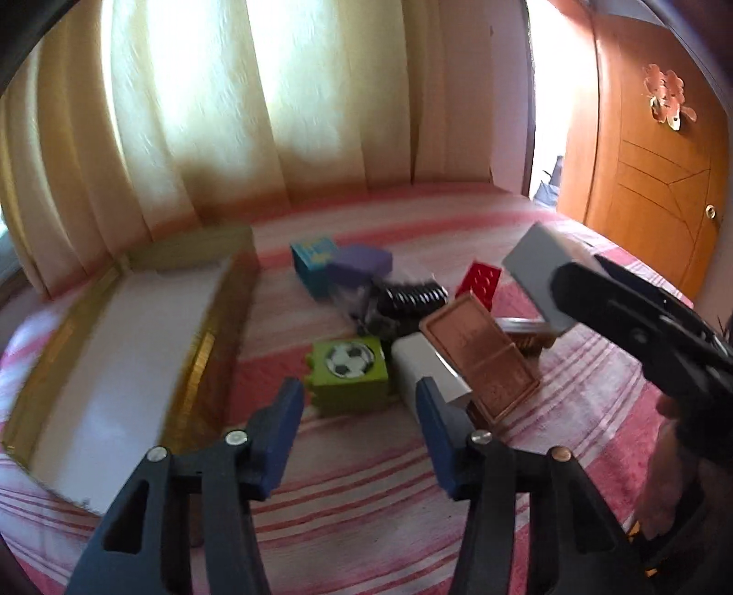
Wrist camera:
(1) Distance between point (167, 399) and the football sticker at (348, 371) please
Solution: 13.2cm
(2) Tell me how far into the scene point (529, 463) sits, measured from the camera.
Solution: Around 6.5cm.
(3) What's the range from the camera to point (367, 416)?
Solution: About 15.5cm.
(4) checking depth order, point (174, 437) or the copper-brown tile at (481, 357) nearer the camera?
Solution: Looks like point (174, 437).
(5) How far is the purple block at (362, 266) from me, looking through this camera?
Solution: It's about 19.9cm away.
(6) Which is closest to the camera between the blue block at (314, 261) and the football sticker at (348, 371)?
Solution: That's the football sticker.
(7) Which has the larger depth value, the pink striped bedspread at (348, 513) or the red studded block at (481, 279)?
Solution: The farther one is the red studded block.
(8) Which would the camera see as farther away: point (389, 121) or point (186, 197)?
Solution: The more distant is point (389, 121).
